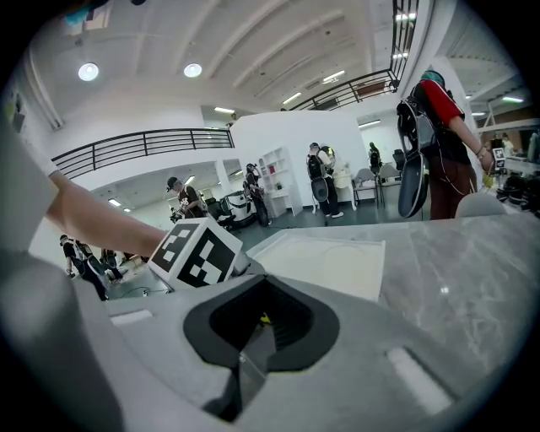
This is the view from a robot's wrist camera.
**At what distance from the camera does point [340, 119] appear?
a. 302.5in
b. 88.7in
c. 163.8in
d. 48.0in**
b. 88.7in

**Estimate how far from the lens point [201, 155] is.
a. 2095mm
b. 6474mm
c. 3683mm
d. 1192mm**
c. 3683mm

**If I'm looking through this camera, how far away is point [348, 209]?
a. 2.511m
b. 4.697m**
a. 2.511m

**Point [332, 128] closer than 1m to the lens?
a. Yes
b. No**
b. No

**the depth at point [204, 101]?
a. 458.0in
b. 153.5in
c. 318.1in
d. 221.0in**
b. 153.5in

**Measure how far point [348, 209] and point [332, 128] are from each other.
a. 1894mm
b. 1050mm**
a. 1894mm

